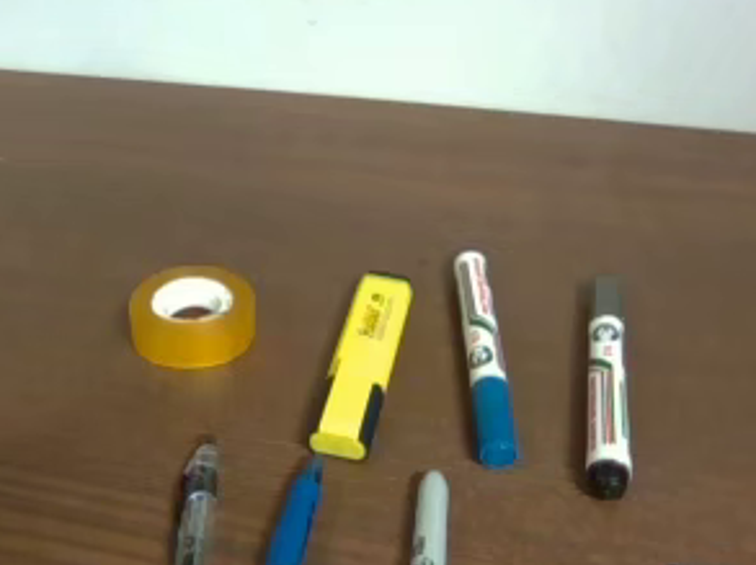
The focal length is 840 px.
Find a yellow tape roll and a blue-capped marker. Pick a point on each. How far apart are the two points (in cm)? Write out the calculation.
Yellow tape roll: pixel (194, 300), depth ≈ 38.4 cm
Blue-capped marker: pixel (486, 365), depth ≈ 34.9 cm
Offset in the image plane ≈ 12.7 cm
Depth offset = 38.4 − 34.9 = 3.5 cm
Distance = √(offset in the image plane² + depth offset²) = √(12.7² + 3.5²) = 13.2 cm
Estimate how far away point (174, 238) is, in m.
0.452
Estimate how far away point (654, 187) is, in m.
0.509
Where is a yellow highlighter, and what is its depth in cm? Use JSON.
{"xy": [372, 334], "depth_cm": 36.8}
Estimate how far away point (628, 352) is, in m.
0.380
